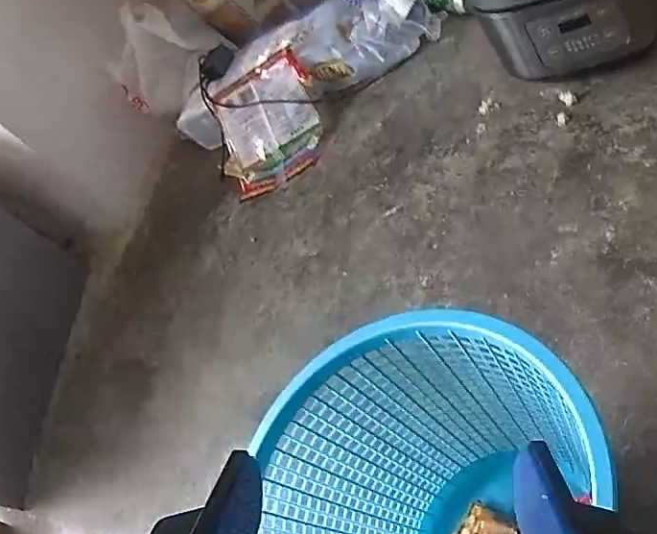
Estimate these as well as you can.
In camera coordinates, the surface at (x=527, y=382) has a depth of 337 mm.
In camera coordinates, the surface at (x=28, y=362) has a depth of 1080 mm.
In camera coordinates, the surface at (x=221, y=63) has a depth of 1148 mm.
